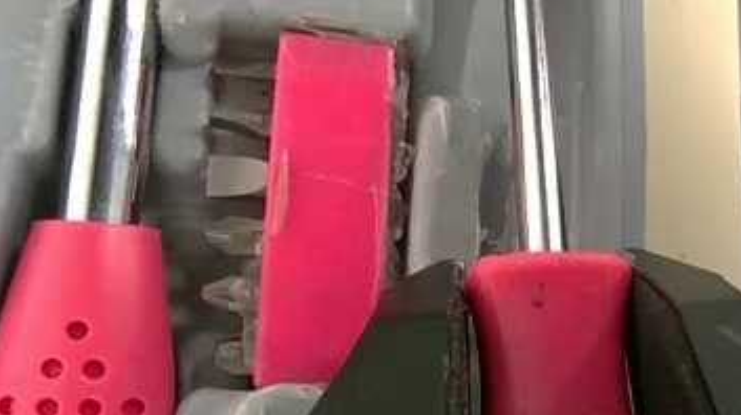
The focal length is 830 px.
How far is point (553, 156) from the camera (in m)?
0.112
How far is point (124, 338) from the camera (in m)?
0.100
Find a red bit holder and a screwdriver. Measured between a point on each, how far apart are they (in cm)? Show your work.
Red bit holder: at (330, 202), depth ≈ 10.9 cm
Screwdriver: at (521, 9), depth ≈ 11.7 cm
Offset in the image plane ≈ 3.7 cm
Depth offset = 11.7 - 10.9 = 0.8 cm
Straight-line distance = √(offset in the image plane² + depth offset²) = √(3.7² + 0.8²) = 3.8 cm
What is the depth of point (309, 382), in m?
0.104
